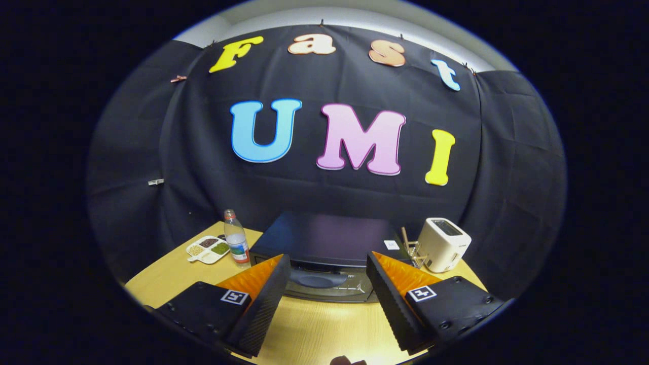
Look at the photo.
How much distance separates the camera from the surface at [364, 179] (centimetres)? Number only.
69.9
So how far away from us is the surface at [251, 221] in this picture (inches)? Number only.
29.6
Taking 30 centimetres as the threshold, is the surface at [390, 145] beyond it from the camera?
Yes
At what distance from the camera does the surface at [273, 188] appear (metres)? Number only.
0.713
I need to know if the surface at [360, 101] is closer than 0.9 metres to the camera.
Yes
